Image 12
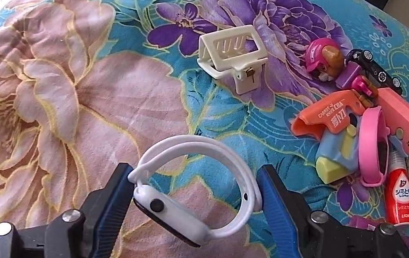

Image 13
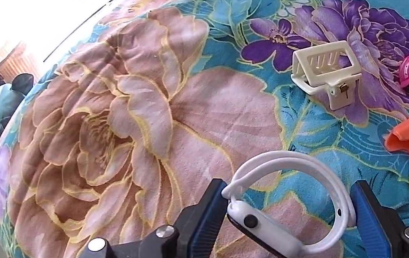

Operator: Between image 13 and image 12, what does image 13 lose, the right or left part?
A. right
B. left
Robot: A. right
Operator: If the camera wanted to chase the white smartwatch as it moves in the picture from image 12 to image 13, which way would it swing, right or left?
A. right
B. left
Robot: A. right
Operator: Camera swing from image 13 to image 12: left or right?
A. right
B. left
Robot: A. right
